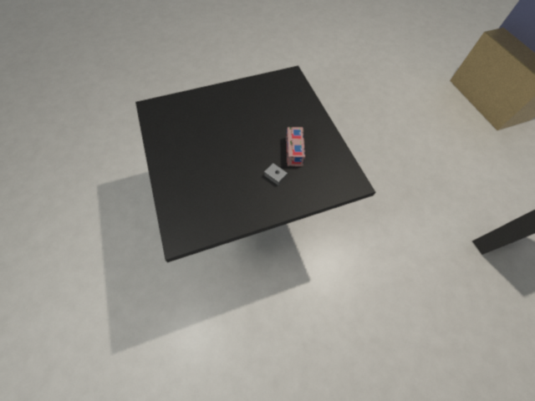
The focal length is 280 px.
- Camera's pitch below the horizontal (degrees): 62°
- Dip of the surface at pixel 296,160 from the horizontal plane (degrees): 89°
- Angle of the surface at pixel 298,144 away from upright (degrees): 90°
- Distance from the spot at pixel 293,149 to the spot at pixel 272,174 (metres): 0.123 m
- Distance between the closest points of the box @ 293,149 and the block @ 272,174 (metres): 0.041 m
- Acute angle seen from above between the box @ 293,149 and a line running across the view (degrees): 90°
